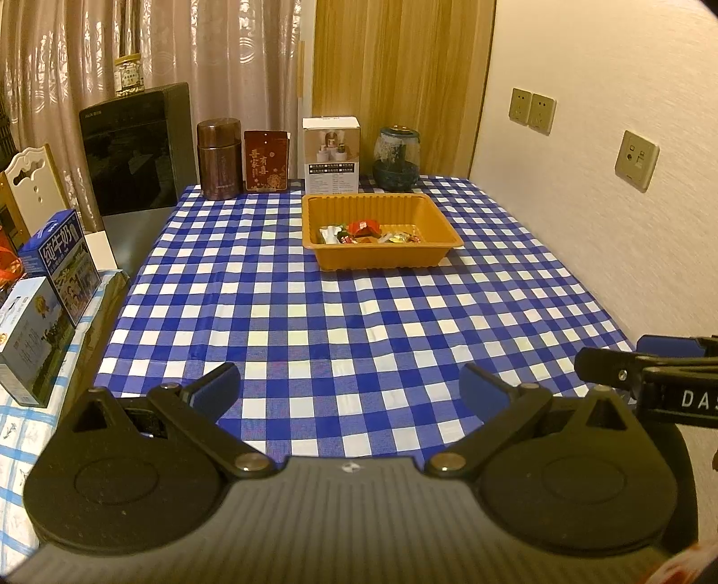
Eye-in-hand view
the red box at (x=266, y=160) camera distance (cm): 76
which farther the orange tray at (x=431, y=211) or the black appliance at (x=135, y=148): black appliance
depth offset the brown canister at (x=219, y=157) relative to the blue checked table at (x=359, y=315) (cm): 22
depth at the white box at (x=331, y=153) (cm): 75
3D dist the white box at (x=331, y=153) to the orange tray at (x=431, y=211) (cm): 28
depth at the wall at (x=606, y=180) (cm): 49
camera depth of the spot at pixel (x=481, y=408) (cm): 11
